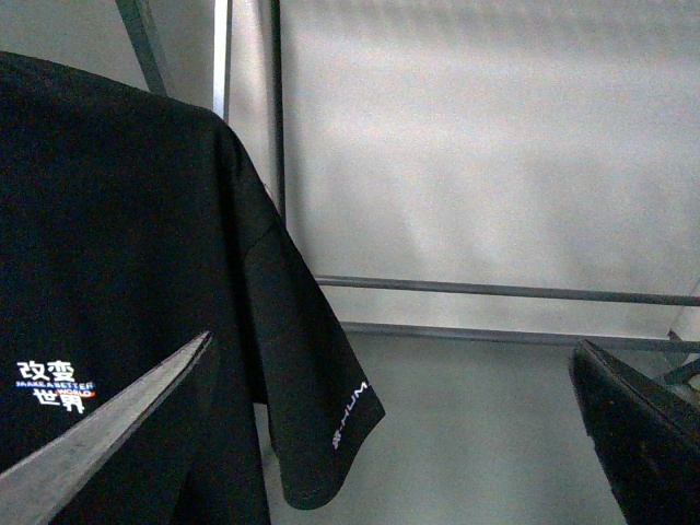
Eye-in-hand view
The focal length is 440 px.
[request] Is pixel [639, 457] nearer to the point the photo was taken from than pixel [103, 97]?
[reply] yes
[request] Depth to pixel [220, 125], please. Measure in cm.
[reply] 28.9
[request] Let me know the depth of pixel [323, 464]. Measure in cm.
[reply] 34.6
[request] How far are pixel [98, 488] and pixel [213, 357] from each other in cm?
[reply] 4.3
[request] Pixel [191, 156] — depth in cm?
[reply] 28.0
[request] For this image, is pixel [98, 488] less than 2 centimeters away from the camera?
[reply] no
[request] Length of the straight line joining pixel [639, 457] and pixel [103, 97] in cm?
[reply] 30.8
